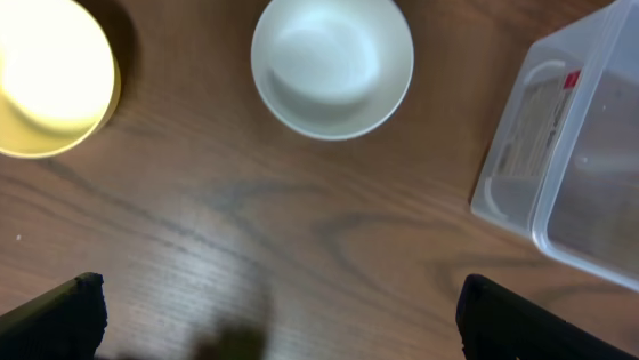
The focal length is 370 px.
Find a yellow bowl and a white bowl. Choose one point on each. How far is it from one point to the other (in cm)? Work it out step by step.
Yellow bowl: at (31, 81), depth ≈ 30.2 cm
White bowl: at (333, 42), depth ≈ 31.2 cm
Difference across the image ≈ 25.2 cm
Depth difference = 31.2 - 30.2 = 1.0 cm
Total distance = √(difference across the image² + depth difference²) = √(25.2² + 1.0²) = 25.2 cm
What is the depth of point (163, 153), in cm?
31.3
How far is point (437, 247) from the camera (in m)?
0.33
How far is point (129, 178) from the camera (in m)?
0.31
